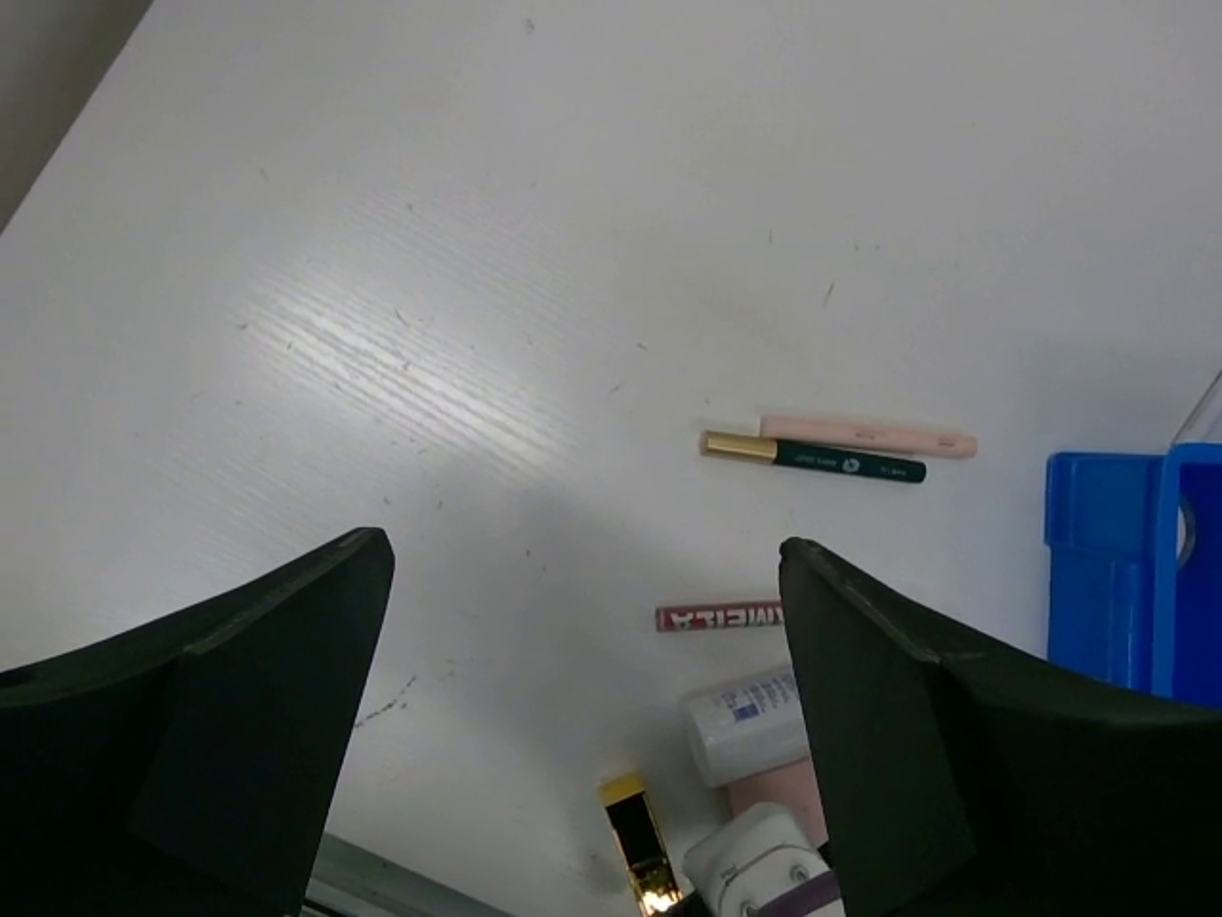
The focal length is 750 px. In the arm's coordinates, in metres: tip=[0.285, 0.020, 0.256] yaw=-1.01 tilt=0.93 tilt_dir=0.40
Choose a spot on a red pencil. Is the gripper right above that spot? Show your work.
Red pencil: pixel (722, 618)
Going straight down, the gripper lands at: (500, 511)
Offset right in the picture ≈ 0.117 m
Offset up in the picture ≈ -0.056 m
Picture right, in the arm's axes = (cos(yaw), sin(yaw)) = (cos(-1.01), sin(-1.01)) = (0.532, -0.847)
Picture up, in the arm's axes = (-sin(yaw), cos(yaw)) = (0.847, 0.532)
Move = offset right × picture right + offset up × picture up = 0.117 × (0.532, -0.847) + (-0.056) × (0.847, 0.532) = (0.015, -0.129) m
Target = tip + move = (0.285, 0.020) + (0.015, -0.129) = (0.300, -0.109) m
Length of the move = √(0.015² + (-0.129)²) = 0.130 m
Lined up (within 0.02 m)? 0.130 ≥ 0.02, so no
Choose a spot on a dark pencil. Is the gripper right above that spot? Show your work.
Dark pencil: pixel (816, 459)
Going straight down, the gripper lands at: (500, 511)
Offset right in the picture ≈ 0.169 m
Offset up in the picture ≈ 0.030 m
Picture right, in the arm's axes = (cos(yaw), sin(yaw)) = (cos(-1.01), sin(-1.01)) = (0.532, -0.847)
Picture up, in the arm's axes = (-sin(yaw), cos(yaw)) = (0.847, 0.532)
Move = offset right × picture right + offset up × picture up = 0.169 × (0.532, -0.847) + 0.030 × (0.847, 0.532) = (0.115, -0.127) m
Target = tip + move = (0.285, 0.020) + (0.115, -0.127) = (0.400, -0.107) m
Length of the move = √(0.115² + (-0.127)²) = 0.171 m
Lined up (within 0.02 m)? 0.171 ≥ 0.02, so no
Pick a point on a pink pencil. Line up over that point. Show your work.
Pink pencil: pixel (869, 434)
Going straight down, the gripper lands at: (500, 511)
Offset right in the picture ≈ 0.202 m
Offset up in the picture ≈ 0.045 m
Picture right, in the arm's axes = (cos(yaw), sin(yaw)) = (cos(-1.01), sin(-1.01)) = (0.532, -0.847)
Picture up, in the arm's axes = (-sin(yaw), cos(yaw)) = (0.847, 0.532)
Move = offset right × picture right + offset up × picture up = 0.202 × (0.532, -0.847) + 0.045 × (0.847, 0.532) = (0.146, -0.147) m
Target = tip + move = (0.285, 0.020) + (0.146, -0.147) = (0.431, -0.127) m
Length of the move = √(0.146² + (-0.147)²) = 0.207 m
Already lined up (within 0.02 m)? 0.207 ≥ 0.02, so no
